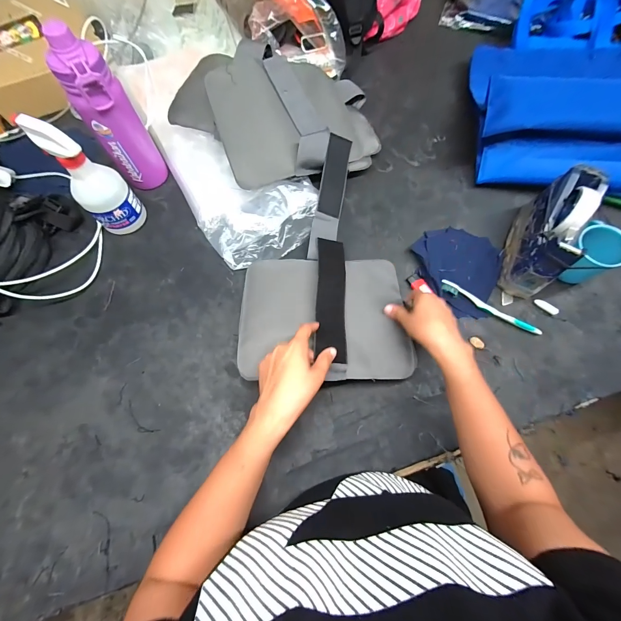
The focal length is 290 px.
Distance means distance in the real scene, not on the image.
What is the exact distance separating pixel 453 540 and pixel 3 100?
1.00 m

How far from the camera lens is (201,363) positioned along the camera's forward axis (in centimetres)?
45.9

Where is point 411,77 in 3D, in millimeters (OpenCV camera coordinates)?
(240, -556, 683)

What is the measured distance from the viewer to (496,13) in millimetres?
745

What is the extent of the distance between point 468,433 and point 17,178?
2.965ft

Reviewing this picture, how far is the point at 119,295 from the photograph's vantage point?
499 millimetres

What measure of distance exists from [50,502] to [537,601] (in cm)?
54.7

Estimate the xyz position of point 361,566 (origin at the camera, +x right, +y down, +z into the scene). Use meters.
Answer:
(0.037, 0.185, 0.207)

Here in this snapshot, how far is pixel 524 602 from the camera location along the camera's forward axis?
0.550 ft

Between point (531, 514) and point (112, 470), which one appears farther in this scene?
point (112, 470)

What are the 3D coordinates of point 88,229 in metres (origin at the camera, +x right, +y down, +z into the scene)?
(-0.418, -0.152, 0.538)

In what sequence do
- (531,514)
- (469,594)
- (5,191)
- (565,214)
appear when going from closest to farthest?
(469,594) < (531,514) < (565,214) < (5,191)

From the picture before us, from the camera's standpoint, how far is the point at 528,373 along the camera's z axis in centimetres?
46.5

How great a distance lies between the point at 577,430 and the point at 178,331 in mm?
1515

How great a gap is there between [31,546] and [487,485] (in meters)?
0.58

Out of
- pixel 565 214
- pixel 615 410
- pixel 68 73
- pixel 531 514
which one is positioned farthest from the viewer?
pixel 615 410

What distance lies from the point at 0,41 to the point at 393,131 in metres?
0.83

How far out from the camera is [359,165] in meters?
0.57

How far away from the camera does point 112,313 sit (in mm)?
489

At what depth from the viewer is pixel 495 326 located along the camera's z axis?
0.48m

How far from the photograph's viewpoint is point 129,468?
40.6 centimetres

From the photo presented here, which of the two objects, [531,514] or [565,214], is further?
[565,214]
